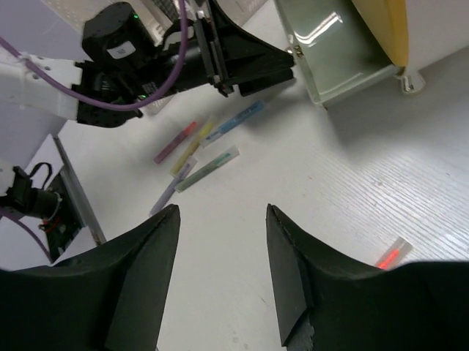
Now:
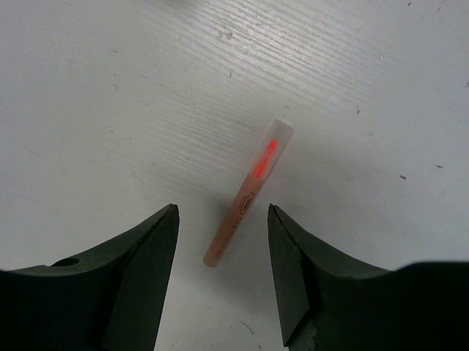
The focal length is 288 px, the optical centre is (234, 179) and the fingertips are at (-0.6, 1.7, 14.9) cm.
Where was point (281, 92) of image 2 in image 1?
[408, 222]
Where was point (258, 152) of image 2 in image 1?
[383, 255]
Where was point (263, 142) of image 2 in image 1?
[388, 249]
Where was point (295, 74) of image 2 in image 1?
[421, 214]
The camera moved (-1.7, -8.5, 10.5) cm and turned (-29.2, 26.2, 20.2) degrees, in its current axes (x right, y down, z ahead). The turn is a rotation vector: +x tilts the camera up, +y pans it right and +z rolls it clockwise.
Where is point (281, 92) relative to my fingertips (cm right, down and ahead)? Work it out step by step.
Match in image 1: (408, 222)
Lens distortion: small
With the camera's turn undone = (408, 222) rotated by (29.2, -26.2, -20.2) degrees = (245, 37)
Parallax in y = 37 - 92 = -55 px
Pixels from centre = 37 - 179 = -142 px
Depth = (focal length * move down - pixels from centre * move ahead) / parallax = (288 * (-8.5) - (-142) * 10.5) / (-55) = (-2448 - (-1491)) / (-55) = -957 / (-55) = 17.4 cm
Right of the camera = (x - centre x) * depth / focal length = (281 - 234) * 17.4 / 288 = 2.8 cm
Down from the camera = (y - centre y) * depth / focal length = (92 - 179) * 17.4 / 288 = -5.3 cm
Offset = (right, down, depth) - fingertips = (2.8, -5.3, 17.4) - (-0.6, 1.7, 14.9) = (3.4, -7.0, 2.5) cm
If I closed now, would that point be between the fingertips? no
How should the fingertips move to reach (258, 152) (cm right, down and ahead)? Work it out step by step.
Match in image 1: (383, 255)
Lens distortion: small
With the camera's turn undone = (383, 255) rotated by (29.2, -26.2, -20.2) degrees = (232, 76)
Parallax in y = 76 - 152 = -76 px
Pixels from centre = 76 - 179 = -103 px
Depth = (focal length * move down - pixels from centre * move ahead) / parallax = (288 * (-8.5) - (-103) * 10.5) / (-76) = (-2448 - (-1081.5)) / (-76) = -1366.5 / (-76) = 18.0 cm
Right of the camera = (x - centre x) * depth / focal length = (258 - 234) * 18.0 / 288 = 1.5 cm
Down from the camera = (y - centre y) * depth / focal length = (152 - 179) * 18.0 / 288 = -1.7 cm
Offset = (right, down, depth) - fingertips = (1.5, -1.7, 18.0) - (-0.6, 1.7, 14.9) = (2.1, -3.4, 3.1) cm
If I closed now, would that point be between the fingertips? no
